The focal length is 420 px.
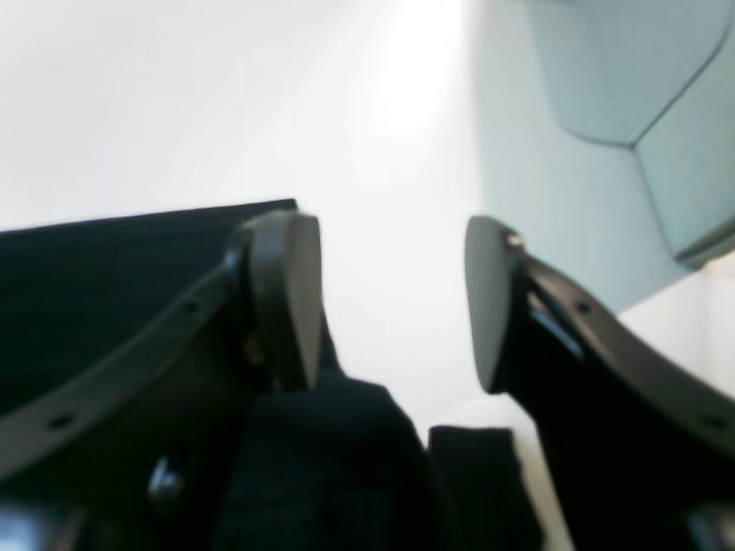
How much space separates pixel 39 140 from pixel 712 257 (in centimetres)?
40.1

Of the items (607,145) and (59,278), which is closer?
(59,278)

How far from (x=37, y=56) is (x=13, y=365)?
0.661ft

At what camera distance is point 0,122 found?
241mm

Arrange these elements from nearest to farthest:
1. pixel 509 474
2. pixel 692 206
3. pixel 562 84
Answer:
pixel 509 474
pixel 692 206
pixel 562 84

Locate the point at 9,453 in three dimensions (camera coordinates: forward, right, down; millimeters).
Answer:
(50, -41, 21)

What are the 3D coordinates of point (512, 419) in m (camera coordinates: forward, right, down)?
(0.196, 0.070, 0.069)

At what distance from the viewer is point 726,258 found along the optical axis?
27.1 cm

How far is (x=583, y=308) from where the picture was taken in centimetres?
7.5

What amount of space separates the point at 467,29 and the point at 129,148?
28.6cm

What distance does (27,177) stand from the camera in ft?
0.743

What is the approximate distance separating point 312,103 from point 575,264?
0.654 feet

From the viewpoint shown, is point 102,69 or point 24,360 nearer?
point 24,360

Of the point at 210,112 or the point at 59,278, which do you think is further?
the point at 210,112

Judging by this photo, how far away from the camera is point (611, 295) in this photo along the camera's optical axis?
0.241 metres

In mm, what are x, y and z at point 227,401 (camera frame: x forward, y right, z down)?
(85, -27, 25)

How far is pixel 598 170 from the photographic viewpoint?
0.296 metres

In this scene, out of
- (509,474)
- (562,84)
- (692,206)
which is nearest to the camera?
(509,474)

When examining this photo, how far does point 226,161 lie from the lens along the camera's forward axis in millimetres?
250

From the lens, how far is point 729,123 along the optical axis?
0.751ft

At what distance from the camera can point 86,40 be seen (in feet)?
0.925

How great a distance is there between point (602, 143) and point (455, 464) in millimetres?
265

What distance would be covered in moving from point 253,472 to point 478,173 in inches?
8.53
